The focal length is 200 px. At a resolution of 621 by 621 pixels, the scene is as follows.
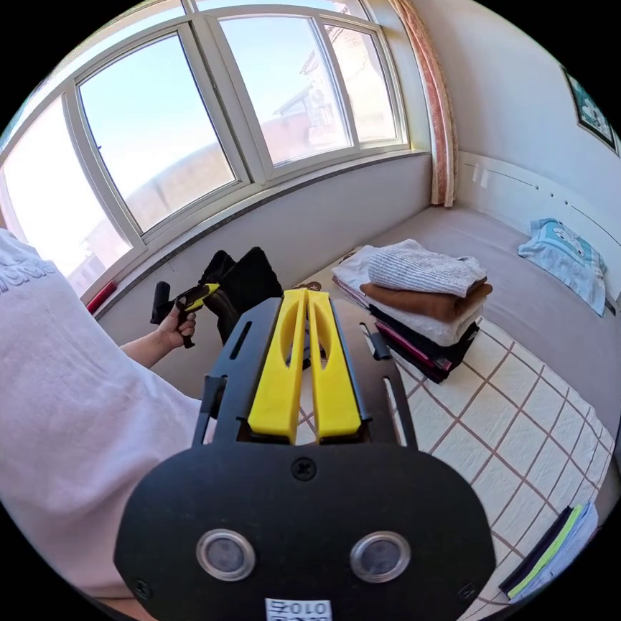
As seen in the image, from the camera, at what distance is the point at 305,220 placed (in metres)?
1.10

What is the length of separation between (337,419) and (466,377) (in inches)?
32.55

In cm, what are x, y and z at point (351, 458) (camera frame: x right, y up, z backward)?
(1.1, -4.0, -4.5)

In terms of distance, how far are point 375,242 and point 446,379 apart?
1108 mm

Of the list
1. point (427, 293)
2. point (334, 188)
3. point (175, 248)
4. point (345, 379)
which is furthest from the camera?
point (334, 188)

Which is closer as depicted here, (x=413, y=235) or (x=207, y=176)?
(x=207, y=176)

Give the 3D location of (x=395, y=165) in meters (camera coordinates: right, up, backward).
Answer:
(0.648, 1.101, -1.222)

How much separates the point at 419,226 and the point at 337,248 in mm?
774

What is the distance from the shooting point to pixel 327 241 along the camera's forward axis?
1251mm

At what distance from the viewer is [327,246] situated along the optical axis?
126.7 centimetres

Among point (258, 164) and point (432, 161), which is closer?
point (258, 164)

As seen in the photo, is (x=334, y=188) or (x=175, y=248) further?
(x=334, y=188)

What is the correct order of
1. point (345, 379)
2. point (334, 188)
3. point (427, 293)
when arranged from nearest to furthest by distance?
1. point (345, 379)
2. point (427, 293)
3. point (334, 188)

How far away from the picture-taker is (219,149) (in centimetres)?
84.2

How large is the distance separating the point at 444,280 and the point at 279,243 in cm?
86.2

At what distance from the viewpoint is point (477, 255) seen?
104.9 centimetres

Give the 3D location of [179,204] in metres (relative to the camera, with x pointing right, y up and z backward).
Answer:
(-0.719, 0.591, -0.883)

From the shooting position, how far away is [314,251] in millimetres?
1230

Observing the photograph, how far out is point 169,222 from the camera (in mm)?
866

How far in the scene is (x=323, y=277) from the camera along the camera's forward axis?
4.059 ft

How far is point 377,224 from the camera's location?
1409mm

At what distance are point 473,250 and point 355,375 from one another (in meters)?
1.57

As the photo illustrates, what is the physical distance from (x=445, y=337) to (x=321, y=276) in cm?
86.2
